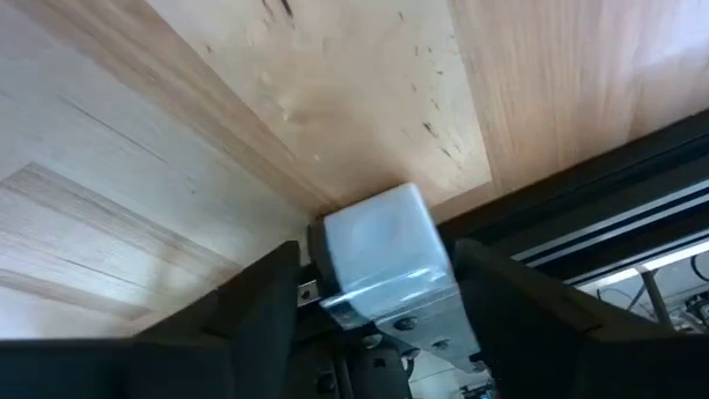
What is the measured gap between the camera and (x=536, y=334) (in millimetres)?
70

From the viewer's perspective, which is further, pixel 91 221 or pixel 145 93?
pixel 91 221

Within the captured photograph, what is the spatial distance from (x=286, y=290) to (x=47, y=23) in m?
0.066

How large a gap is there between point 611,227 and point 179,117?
0.423 ft

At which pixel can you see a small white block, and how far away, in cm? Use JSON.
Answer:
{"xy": [382, 251], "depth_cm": 9.5}

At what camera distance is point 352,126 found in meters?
0.090

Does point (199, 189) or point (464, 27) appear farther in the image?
point (199, 189)

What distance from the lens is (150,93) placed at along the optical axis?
72 mm

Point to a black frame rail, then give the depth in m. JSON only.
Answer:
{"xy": [630, 211], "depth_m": 0.114}

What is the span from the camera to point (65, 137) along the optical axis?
0.246 feet

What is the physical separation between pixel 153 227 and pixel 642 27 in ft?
0.433

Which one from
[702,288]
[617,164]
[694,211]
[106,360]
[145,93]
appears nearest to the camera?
[106,360]

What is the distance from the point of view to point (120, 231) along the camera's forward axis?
0.102 m

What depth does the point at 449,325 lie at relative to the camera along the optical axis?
0.508 ft

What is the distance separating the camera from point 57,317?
132mm

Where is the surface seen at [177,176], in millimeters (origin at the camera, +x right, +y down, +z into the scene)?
(-43, -6, 90)

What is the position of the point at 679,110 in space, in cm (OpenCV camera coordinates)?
(9.9, -2.7, 11.4)

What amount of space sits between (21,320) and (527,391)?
0.519 feet

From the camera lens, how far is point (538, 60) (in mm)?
87
